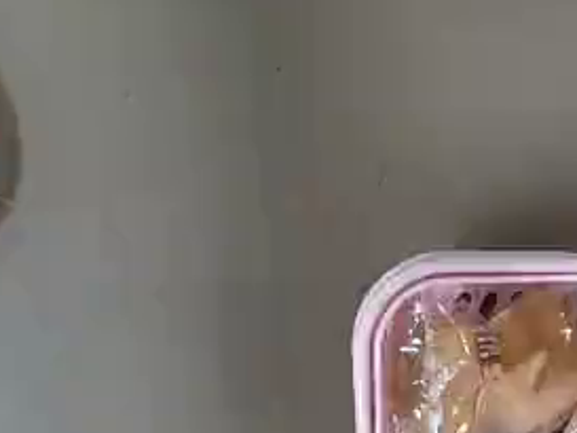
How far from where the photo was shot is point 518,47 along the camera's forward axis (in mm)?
540

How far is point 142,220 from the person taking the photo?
1.910 feet

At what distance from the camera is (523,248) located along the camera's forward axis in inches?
21.58

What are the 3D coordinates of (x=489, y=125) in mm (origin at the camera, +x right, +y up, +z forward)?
(136, 61, 546)

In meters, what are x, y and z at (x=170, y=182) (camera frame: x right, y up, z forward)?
(-0.079, 0.022, 0.578)

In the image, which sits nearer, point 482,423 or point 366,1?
point 482,423

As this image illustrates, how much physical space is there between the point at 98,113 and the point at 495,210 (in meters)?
0.278

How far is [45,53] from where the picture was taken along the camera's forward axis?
582mm

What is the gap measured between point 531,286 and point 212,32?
0.270 meters

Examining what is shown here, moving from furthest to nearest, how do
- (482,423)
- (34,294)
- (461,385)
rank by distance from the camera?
(34,294) > (482,423) > (461,385)

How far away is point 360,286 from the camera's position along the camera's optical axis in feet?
1.855

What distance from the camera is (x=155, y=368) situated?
0.589 m

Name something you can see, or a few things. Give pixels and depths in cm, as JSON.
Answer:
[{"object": "packs", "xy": [567, 387], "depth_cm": 49.4}]

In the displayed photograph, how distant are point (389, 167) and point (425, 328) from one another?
162 millimetres

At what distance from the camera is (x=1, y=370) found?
60.3 cm

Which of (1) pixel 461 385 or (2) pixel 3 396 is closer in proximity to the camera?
(1) pixel 461 385

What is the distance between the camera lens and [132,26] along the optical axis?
1.881 feet
